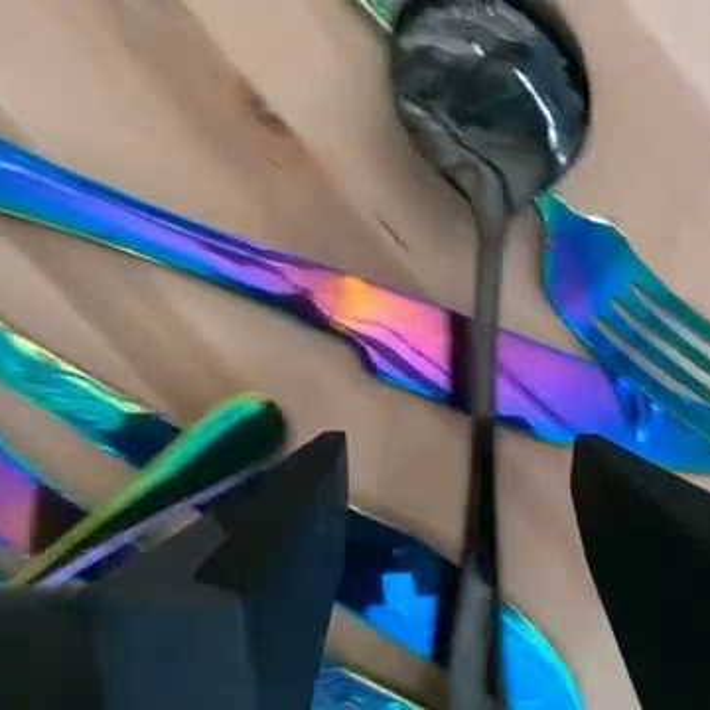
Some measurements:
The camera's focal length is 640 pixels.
Input: Could you tell me how far to the left or right the dark spoon seen at (x=490, y=89) is from the fingers? I need it in centimetres.
Output: Approximately 0.8 centimetres to the right.
Input: Along the direction of approach, how far does the dark spoon seen at (x=490, y=89) lie ahead of the tips? I need it in centimetres.
Output: About 5.4 centimetres.
